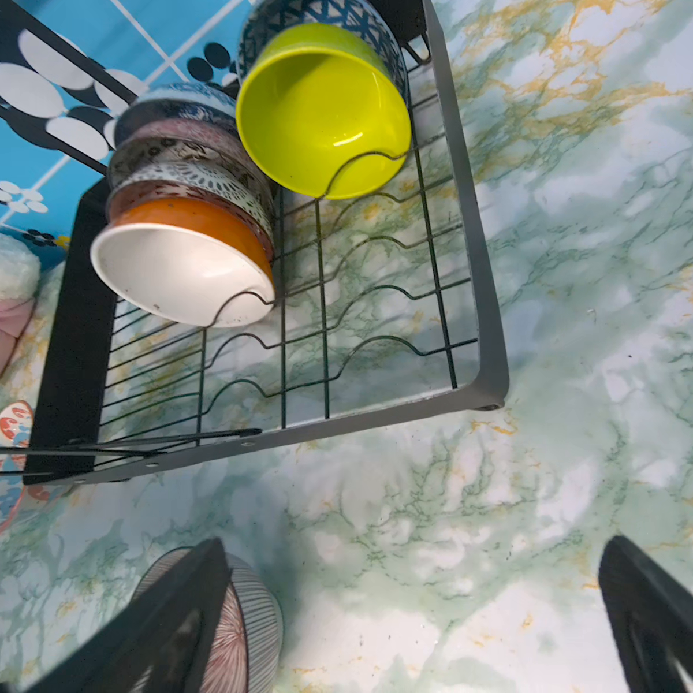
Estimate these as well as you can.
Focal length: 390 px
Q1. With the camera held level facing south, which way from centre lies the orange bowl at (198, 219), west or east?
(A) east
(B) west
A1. A

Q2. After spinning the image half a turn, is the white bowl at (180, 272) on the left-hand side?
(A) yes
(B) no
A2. B

